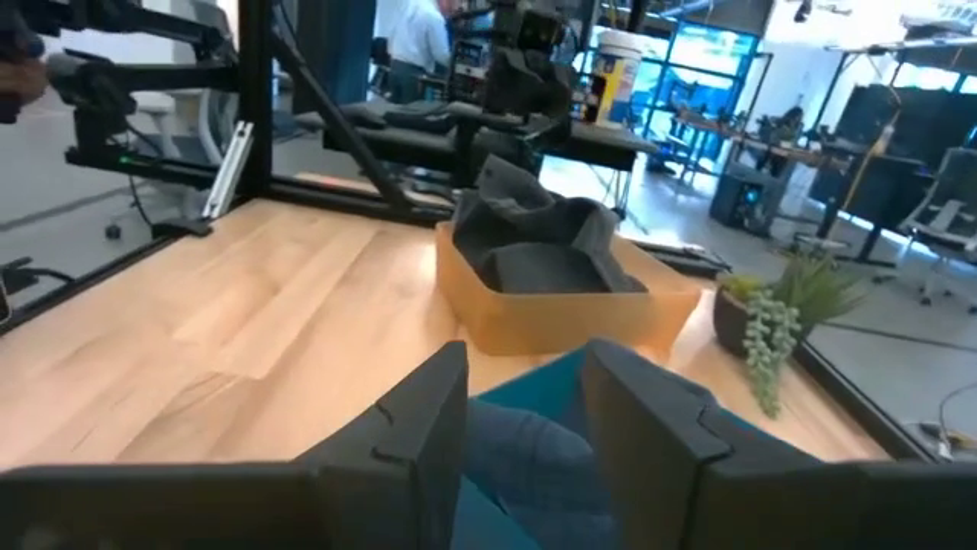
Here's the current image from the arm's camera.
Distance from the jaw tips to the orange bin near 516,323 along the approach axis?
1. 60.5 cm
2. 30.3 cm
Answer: 2. 30.3 cm
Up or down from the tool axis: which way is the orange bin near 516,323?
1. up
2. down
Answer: 2. down
